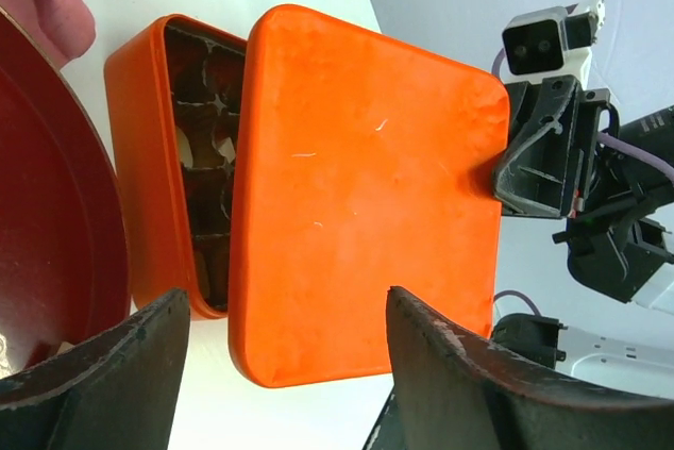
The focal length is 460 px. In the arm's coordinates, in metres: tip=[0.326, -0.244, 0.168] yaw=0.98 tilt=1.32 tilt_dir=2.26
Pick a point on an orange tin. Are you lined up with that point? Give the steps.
Orange tin: at (312, 137)
Going straight down, the gripper lands at: (73, 329)
Gap right in the image ≈ 0.045 m
Gap up in the image ≈ 0.086 m
Image right, in the arm's axes = (cos(yaw), sin(yaw)) = (cos(0.98), sin(0.98)) = (0.557, 0.830)
Image up, in the arm's axes = (-sin(yaw), cos(yaw)) = (-0.830, 0.557)
Move = gap right × image right + gap up × image up = 0.045 × (0.557, 0.830) + 0.086 × (-0.830, 0.557) = (-0.046, 0.085) m
Target = tip + move = (0.326, -0.244) + (-0.046, 0.085) = (0.280, -0.159) m
Length of the move = √((-0.046)² + 0.085²) = 0.097 m
Lined up (within 0.02 m)? 0.097 ≥ 0.02, so no
